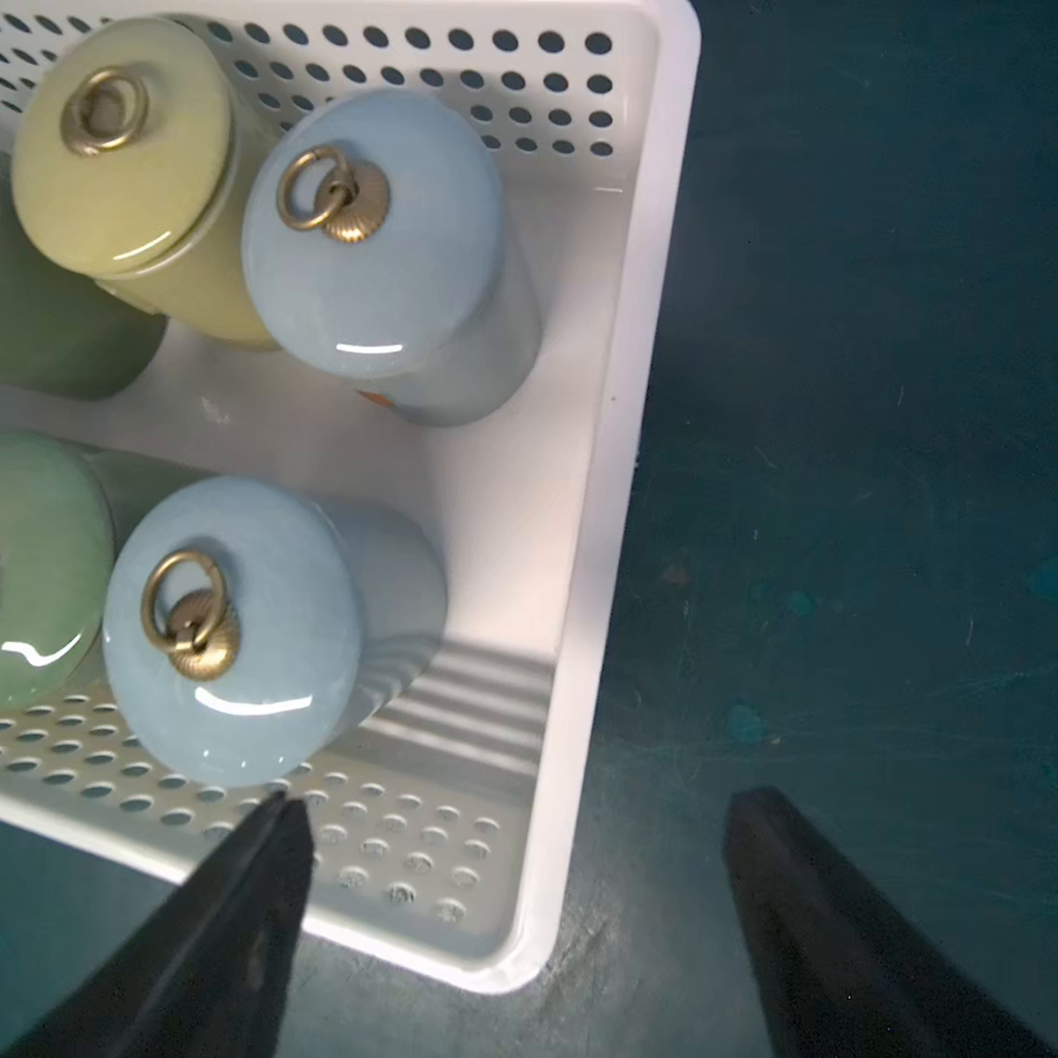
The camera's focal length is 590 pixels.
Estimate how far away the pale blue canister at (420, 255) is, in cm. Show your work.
Real size ≈ 7.6 cm
Endpoints: (255, 307), (511, 228)
Apparent size = √((511 − 255)² + (307 − 228)²) = 268 px
Distance from the camera = focal length × real size / apparent size = 590 × 7.6 / 268 = 16.7 cm
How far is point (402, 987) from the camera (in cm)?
23.6
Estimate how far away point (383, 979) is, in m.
0.238
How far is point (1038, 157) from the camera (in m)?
0.217
